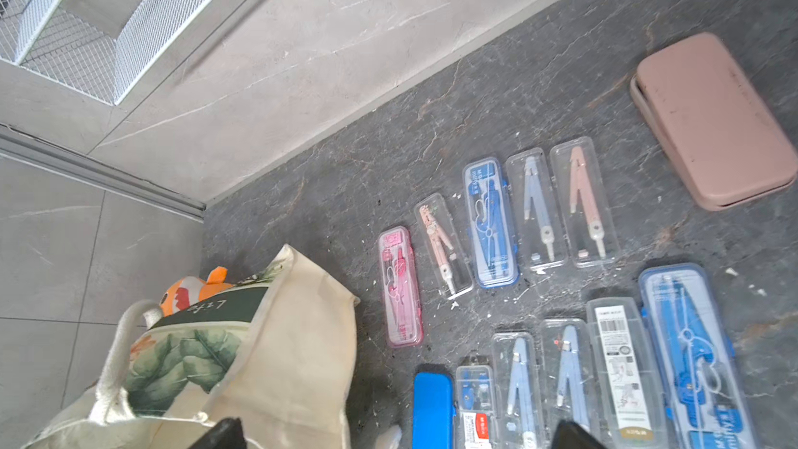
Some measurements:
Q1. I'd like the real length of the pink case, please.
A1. 6.9 inches.

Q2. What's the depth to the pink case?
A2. 12.5 inches.

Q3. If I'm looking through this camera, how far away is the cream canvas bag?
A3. 12.4 inches.

